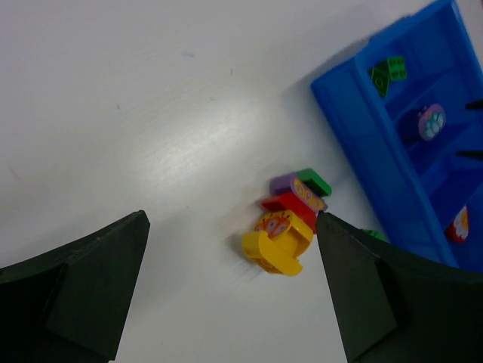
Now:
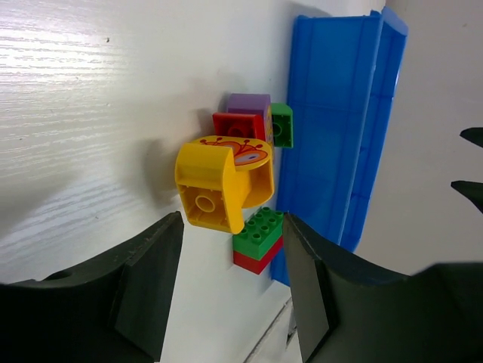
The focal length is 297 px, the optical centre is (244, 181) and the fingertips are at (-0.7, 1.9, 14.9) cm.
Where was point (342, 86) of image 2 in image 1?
[366, 114]
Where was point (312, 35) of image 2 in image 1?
[326, 91]
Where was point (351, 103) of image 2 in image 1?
[378, 126]
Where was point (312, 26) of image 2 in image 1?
[322, 86]
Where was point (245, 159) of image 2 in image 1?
[279, 230]
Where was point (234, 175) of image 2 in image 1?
[272, 244]
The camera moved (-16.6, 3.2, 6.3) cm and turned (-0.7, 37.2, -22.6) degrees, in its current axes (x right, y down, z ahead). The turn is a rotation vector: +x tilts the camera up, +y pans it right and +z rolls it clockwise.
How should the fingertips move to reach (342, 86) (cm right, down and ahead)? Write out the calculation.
Same point in image 1: (366, 114)
Lens distortion: small
With the camera's turn undone = (366, 114) rotated by (0.7, -37.2, 22.6) degrees = (186, 126)
Parallax in x = 186 − 342 = -156 px
Pixels from centre = 186 − 244 = -58 px
Depth = (focal length × move right − pixels from centre × move ahead) / parallax = (297 × (-16.6) − (-58) × 6.3) / (-156) = (-4930.2 − (-365.4)) / (-156) = -4564.8 / (-156) = 29.3 cm
Right of the camera = (x − centre x) × depth / focal length = (342 − 244) × 29.3 / 297 = 9.7 cm
Down from the camera = (y − centre y) × depth / focal length = (86 − 181) × 29.3 / 297 = -9.4 cm
Offset = (right, down, depth) − fingertips = (9.7, -9.4, 29.3) − (-0.7, 1.9, 14.9) = (10.4, -11.3, 14.4) cm
If I closed now, would that point be between the fingertips? no
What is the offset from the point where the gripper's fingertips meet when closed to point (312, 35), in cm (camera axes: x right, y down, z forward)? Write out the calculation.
Same point in image 1: (326, 91)
Lens distortion: small
With the camera's turn undone = (326, 91) rotated by (0.7, -37.2, 22.6) degrees = (162, 87)
Parallax in x = 162 − 312 = -150 px
Pixels from centre = 162 − 244 = -82 px
Depth = (focal length × move right − pixels from centre × move ahead) / parallax = (297 × (-16.6) − (-82) × 6.3) / (-150) = (-4930.2 − (-516.6)) / (-150) = -4413.6 / (-150) = 29.4 cm
Right of the camera ≈ 6.9 cm
Down from the camera ≈ -14.5 cm
Offset = (right, down, depth) − fingertips = (6.9, -14.5, 29.4) − (-0.7, 1.9, 14.9) = (7.6, -16.4, 14.5) cm
If I closed now, would that point be between the fingertips? no
